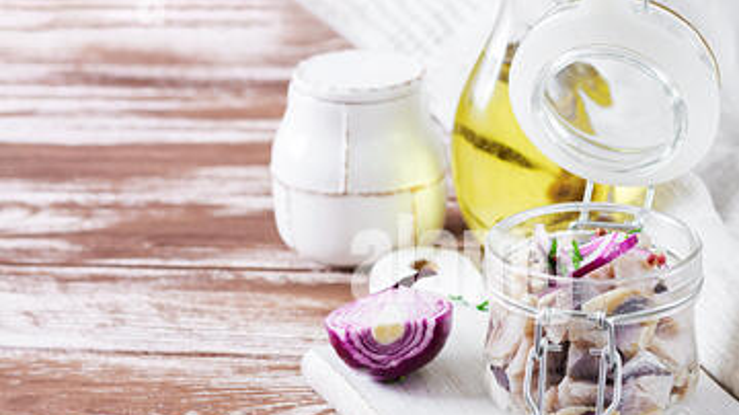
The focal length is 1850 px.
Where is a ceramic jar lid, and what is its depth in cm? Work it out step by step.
Location: (358, 77)
Edges: (292, 81), (421, 74)
Size in the image = √((421 - 292)² + (81 - 74)²) = 129 px
Real size ≈ 6.8 cm
Distance from the camera = focal length × real size / size in the image = 1850 × 6.8 / 129 = 97.5 cm
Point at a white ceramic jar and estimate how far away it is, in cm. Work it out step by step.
Location: (358, 159)
Edges: (349, 266), (364, 50)
Size in the image = √((364 - 349)² + (266 - 50)²) = 217 px
Real size ≈ 11.3 cm
Distance from the camera = focal length × real size / size in the image = 1850 × 11.3 / 217 = 96.3 cm
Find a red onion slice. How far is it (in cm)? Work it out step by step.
Location: (391, 331)
Edges: (331, 342), (450, 321)
Size in the image = √((450 - 331)² + (342 - 321)²) = 121 px
Real size ≈ 5.6 cm
Distance from the camera = focal length × real size / size in the image = 1850 × 5.6 / 121 = 85.6 cm
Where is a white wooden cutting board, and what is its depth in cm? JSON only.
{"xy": [462, 413], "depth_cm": 84.4}
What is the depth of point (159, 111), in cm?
123.2
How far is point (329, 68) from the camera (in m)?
0.975
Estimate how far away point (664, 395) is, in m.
0.819
